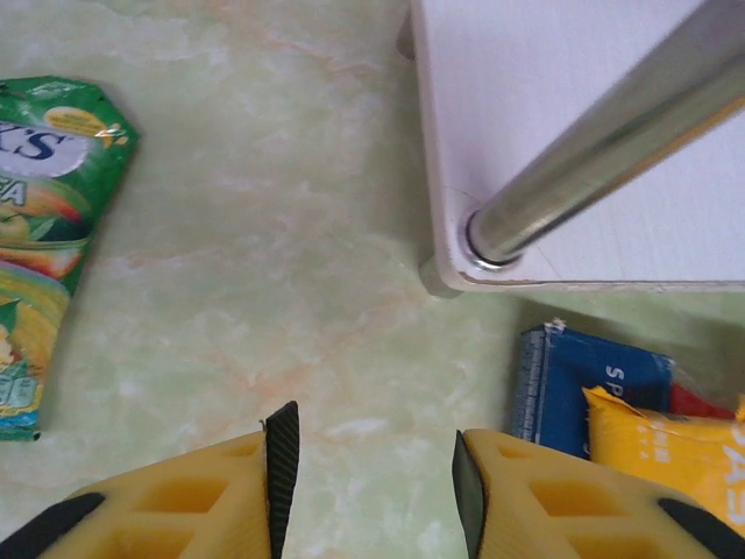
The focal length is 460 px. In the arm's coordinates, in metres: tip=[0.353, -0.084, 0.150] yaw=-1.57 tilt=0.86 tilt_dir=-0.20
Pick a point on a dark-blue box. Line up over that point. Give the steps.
Dark-blue box: pixel (562, 360)
Where the gripper would land: (315, 429)
Error right in the image ~ 0.116 m
Error up in the image ~ 0.034 m
Image right, in the arm's axes = (cos(yaw), sin(yaw)) = (cos(-1.57), sin(-1.57)) = (0.001, -1.000)
Image up, in the arm's axes = (-sin(yaw), cos(yaw)) = (1.000, 0.001)
Move = error right * image right + error up * image up = 0.116 * (0.001, -1.000) + 0.034 * (1.000, 0.001) = (0.034, -0.116) m
Goal = tip + move = (0.353, -0.084) + (0.034, -0.116) = (0.387, -0.200) m
Length of the move = sqrt(0.034**2 + (-0.116)**2) = 0.121 m
Already lined up (within 0.02 m)? 0.121 >= 0.02, so no
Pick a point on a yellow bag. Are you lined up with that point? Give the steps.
Yellow bag: pixel (692, 454)
Where the gripper would land: (315, 429)
Error right in the image ~ 0.156 m
Error up in the image ~ -0.009 m
Image right, in the arm's axes = (cos(yaw), sin(yaw)) = (cos(-1.57), sin(-1.57)) = (0.001, -1.000)
Image up, in the arm's axes = (-sin(yaw), cos(yaw)) = (1.000, 0.001)
Move = error right * image right + error up * image up = 0.156 * (0.001, -1.000) + (-0.009) * (1.000, 0.001) = (-0.009, -0.156) m
Goal = tip + move = (0.353, -0.084) + (-0.009, -0.156) = (0.344, -0.240) m
Length of the move = sqrt((-0.009)**2 + (-0.156)**2) = 0.156 m
Lined up (within 0.02 m)? 0.156 >= 0.02, so no
